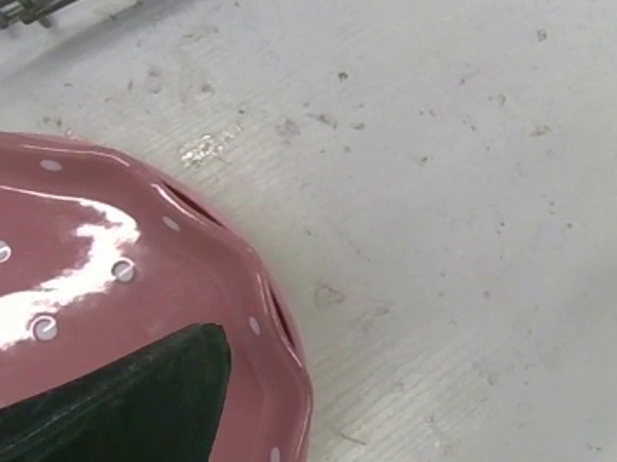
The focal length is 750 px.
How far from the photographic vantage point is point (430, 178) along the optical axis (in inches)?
13.12

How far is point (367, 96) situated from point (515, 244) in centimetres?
9.4

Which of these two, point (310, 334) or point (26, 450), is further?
point (310, 334)

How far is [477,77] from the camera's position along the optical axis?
1.100ft

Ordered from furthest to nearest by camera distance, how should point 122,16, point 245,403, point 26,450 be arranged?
1. point 122,16
2. point 245,403
3. point 26,450

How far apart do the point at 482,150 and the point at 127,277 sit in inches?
6.30

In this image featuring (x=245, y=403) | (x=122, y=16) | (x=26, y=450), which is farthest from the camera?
(x=122, y=16)

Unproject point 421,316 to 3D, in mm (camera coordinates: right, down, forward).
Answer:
(51, 38, 332)

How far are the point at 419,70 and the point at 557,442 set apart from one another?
183 mm

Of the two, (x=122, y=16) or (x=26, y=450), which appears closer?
(x=26, y=450)

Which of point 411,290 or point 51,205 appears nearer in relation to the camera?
point 51,205

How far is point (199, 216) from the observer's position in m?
0.263

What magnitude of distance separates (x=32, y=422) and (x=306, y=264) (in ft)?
0.756

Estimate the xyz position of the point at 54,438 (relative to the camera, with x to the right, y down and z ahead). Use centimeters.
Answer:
(-3.0, 2.5, 9.7)

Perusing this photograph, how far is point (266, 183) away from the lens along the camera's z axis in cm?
32.9

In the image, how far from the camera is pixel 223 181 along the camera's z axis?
329mm

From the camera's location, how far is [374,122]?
33.2 cm

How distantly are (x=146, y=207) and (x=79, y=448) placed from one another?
17.2 cm

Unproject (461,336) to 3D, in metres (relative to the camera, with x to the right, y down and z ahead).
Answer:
(0.069, 0.047, 0.333)

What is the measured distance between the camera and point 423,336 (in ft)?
1.089

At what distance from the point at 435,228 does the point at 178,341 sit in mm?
212

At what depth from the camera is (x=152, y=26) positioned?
1.076 ft

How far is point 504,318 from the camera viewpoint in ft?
1.096
